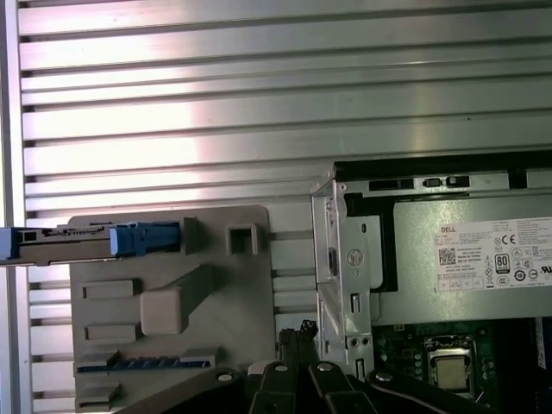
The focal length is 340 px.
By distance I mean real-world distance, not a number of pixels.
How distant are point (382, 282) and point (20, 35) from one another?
1.525 feet

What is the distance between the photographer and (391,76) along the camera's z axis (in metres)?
0.370

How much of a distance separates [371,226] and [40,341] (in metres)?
0.383

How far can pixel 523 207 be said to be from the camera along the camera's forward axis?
0.689 ft

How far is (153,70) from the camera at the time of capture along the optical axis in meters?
0.377

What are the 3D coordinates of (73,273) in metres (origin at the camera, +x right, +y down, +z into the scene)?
(-0.217, 0.067, 0.366)

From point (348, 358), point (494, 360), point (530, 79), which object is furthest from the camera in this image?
point (530, 79)

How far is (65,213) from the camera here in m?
0.377

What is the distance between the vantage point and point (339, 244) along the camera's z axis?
0.199 meters

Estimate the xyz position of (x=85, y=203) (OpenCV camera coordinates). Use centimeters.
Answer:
(-20.9, -0.9, 37.6)

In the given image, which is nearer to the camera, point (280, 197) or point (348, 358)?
point (348, 358)

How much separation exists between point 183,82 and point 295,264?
0.769 ft

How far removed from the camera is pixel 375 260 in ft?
0.656

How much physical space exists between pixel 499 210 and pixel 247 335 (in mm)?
262

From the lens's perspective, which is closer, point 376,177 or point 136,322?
point 376,177

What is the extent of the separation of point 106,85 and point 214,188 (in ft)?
0.551

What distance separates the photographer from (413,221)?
21.1 cm

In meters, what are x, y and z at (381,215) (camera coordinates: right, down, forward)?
(0.063, 0.002, 0.201)

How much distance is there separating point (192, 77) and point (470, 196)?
11.90 inches

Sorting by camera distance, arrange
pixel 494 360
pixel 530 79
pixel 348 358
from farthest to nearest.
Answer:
pixel 530 79, pixel 494 360, pixel 348 358

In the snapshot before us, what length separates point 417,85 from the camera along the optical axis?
0.369 meters

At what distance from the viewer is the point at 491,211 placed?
0.210m
